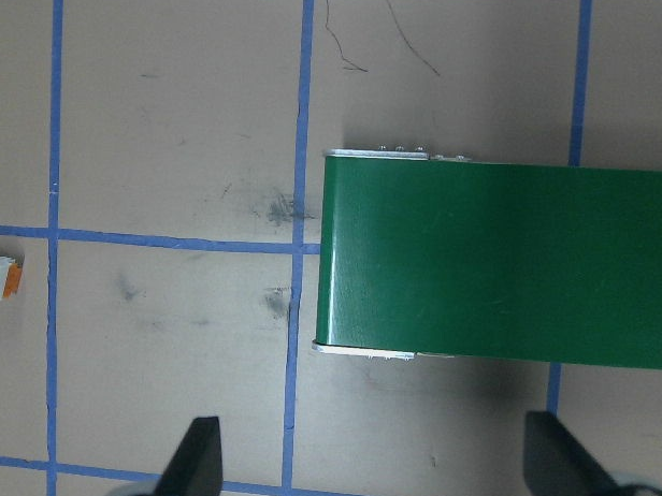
- From where this photo was taken, how far away is the spot at pixel column 132, row 111 in inches?
- It's about 18.5 inches away.
- What distance is there between the spot at pixel column 379, row 433 and the spot at pixel column 132, row 111 in inches?
- 15.1 inches or so.
- If you stretched a string from the spot at pixel column 476, row 432 straight to the spot at pixel column 454, row 383, how long would it be in inches?
- Roughly 2.0 inches.
- Quick one: depth of the spot at pixel column 379, row 433 in inches?
- Estimated at 18.5 inches.
- What's the distance to the spot at pixel column 454, row 383 from the camera position in inches?
- 18.2 inches or so.
- Roughly how far is the spot at pixel column 524, row 95 from the spot at pixel column 507, row 28 in the actual scene in inches?
- Approximately 2.4 inches.
- What's the z-distance of the spot at pixel column 476, row 432 from the camera in inches?
- Looks like 18.2 inches.
- Give me the depth of the spot at pixel column 524, row 95. (Unit: inches)
- Close to 17.2 inches.
